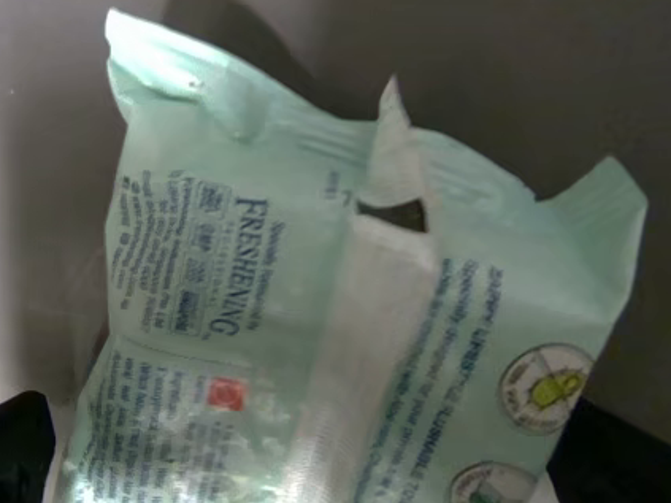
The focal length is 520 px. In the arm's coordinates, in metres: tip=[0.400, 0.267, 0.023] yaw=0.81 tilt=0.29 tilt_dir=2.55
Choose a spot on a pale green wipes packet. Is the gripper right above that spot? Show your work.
Pale green wipes packet: pixel (338, 376)
Going straight down, the gripper lands at: (289, 422)
Gap right in the image ≈ 0.007 m
Gap up in the image ≈ 0.017 m
Image right, in the arm's axes = (cos(yaw), sin(yaw)) = (cos(0.81), sin(0.81)) = (0.689, 0.724)
Image up, in the arm's axes = (-sin(yaw), cos(yaw)) = (-0.724, 0.689)
Move = gap right · image right + gap up · image up = 0.007 · (0.689, 0.724) + 0.017 · (-0.724, 0.689) = (-0.007, 0.017) m
Target = tip + move = (0.400, 0.267) + (-0.007, 0.017) = (0.393, 0.284) m
Length of the move = √((-0.007)² + 0.017²) = 0.018 m
Lined up (within 0.02 m)? 0.018 < 0.02, so yes
